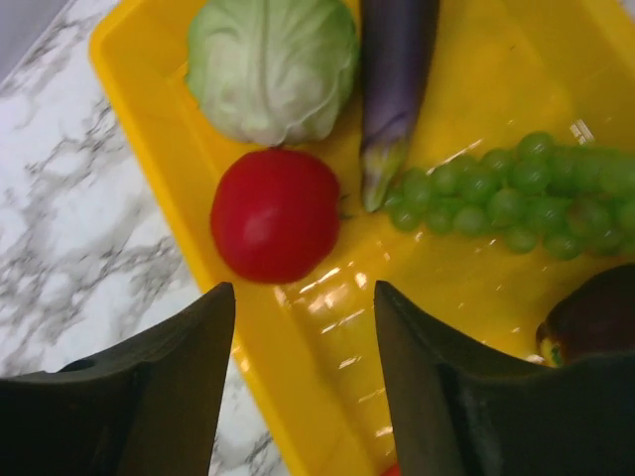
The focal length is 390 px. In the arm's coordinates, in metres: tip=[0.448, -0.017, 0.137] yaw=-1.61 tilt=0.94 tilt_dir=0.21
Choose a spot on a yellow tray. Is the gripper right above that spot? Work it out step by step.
Yellow tray: at (521, 66)
Going straight down, the gripper lands at: (368, 274)
Gap right in the image ≈ 0.095 m
Gap up in the image ≈ 0.124 m
Image right, in the arm's axes = (cos(yaw), sin(yaw)) = (cos(-1.61), sin(-1.61)) = (-0.039, -0.999)
Image up, in the arm's axes = (-sin(yaw), cos(yaw)) = (0.999, -0.039)
Move = gap right * image right + gap up * image up = 0.095 * (-0.039, -0.999) + 0.124 * (0.999, -0.039) = (0.120, -0.100) m
Goal = tip + move = (0.448, -0.017) + (0.120, -0.100) = (0.568, -0.117) m
Distance to move = sqrt(0.120^2 + (-0.100)^2) = 0.156 m
Lined up (within 0.02 m)? 0.156 >= 0.02, so no
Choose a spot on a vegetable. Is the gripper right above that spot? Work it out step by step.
Vegetable: at (272, 66)
Going straight down, the gripper lands at: (368, 274)
Gap right in the image ≈ -0.027 m
Gap up in the image ≈ 0.106 m
Image right, in the arm's axes = (cos(yaw), sin(yaw)) = (cos(-1.61), sin(-1.61)) = (-0.039, -0.999)
Image up, in the arm's axes = (-sin(yaw), cos(yaw)) = (0.999, -0.039)
Move = gap right * image right + gap up * image up = -0.027 * (-0.039, -0.999) + 0.106 * (0.999, -0.039) = (0.107, 0.023) m
Goal = tip + move = (0.448, -0.017) + (0.107, 0.023) = (0.555, 0.006) m
Distance to move = sqrt(0.107^2 + 0.023^2) = 0.109 m
Lined up (within 0.02 m)? 0.109 >= 0.02, so no
